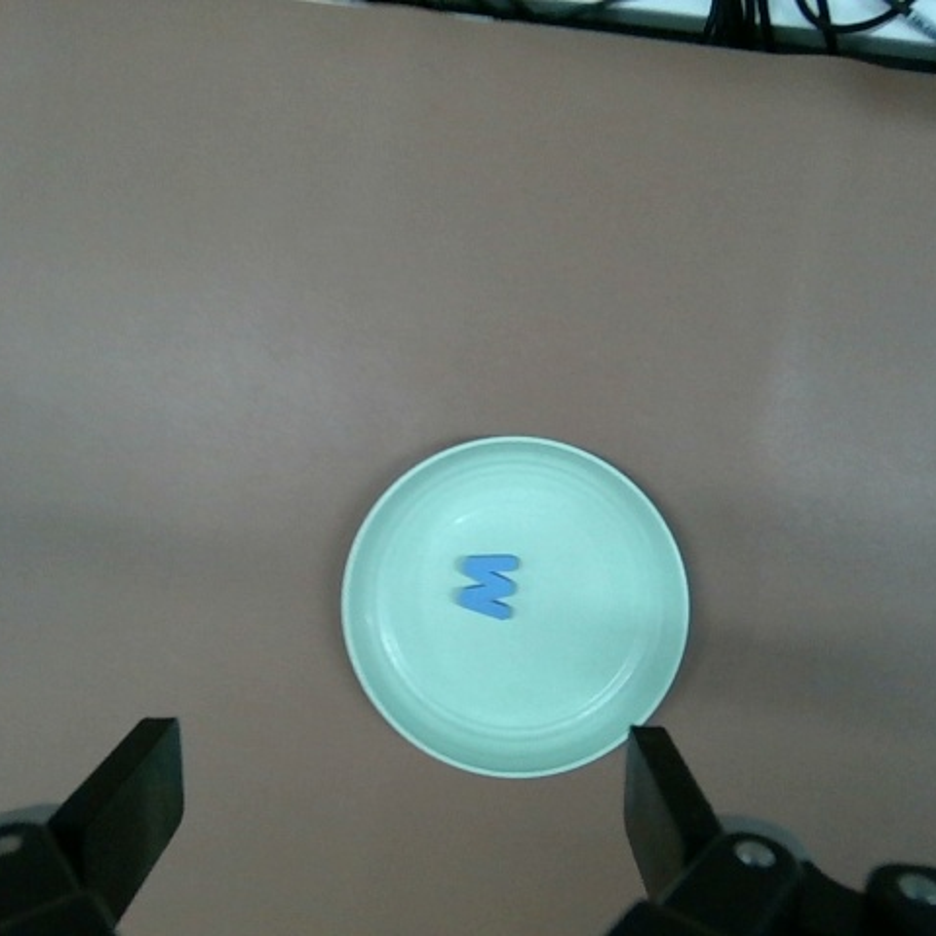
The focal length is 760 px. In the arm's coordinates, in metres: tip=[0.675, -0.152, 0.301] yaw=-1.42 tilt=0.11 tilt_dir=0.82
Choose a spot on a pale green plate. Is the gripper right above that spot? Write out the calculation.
Pale green plate: pixel (509, 671)
Spot straight below the gripper: (471, 579)
Gap right in the picture: about 0.023 m
Gap up in the picture: about -0.057 m
Picture right, in the arm's axes = (cos(yaw), sin(yaw)) = (cos(-1.42), sin(-1.42)) = (0.150, -0.989)
Picture up, in the arm's axes = (-sin(yaw), cos(yaw)) = (0.989, 0.150)
Move = gap right * picture right + gap up * picture up = 0.023 * (0.150, -0.989) + (-0.057) * (0.989, 0.150) = (-0.053, -0.031) m
Goal = tip + move = (0.675, -0.152) + (-0.053, -0.031) = (0.622, -0.183) m
Length of the move = sqrt((-0.053)^2 + (-0.031)^2) = 0.061 m
Lined up (within 0.02 m)? 0.061 >= 0.02, so no
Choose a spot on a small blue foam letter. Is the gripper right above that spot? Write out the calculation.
Small blue foam letter: pixel (482, 595)
Spot straight below the gripper: (471, 579)
Gap right in the picture: about 0.007 m
Gap up in the picture: about -0.009 m
Picture right, in the arm's axes = (cos(yaw), sin(yaw)) = (cos(-1.42), sin(-1.42)) = (0.150, -0.989)
Picture up, in the arm's axes = (-sin(yaw), cos(yaw)) = (0.989, 0.150)
Move = gap right * picture right + gap up * picture up = 0.007 * (0.150, -0.989) + (-0.009) * (0.989, 0.150) = (-0.008, -0.008) m
Goal = tip + move = (0.675, -0.152) + (-0.008, -0.008) = (0.667, -0.160) m
Length of the move = sqrt((-0.008)^2 + (-0.008)^2) = 0.011 m
Lined up (within 0.02 m)? 0.011 < 0.02, so yes
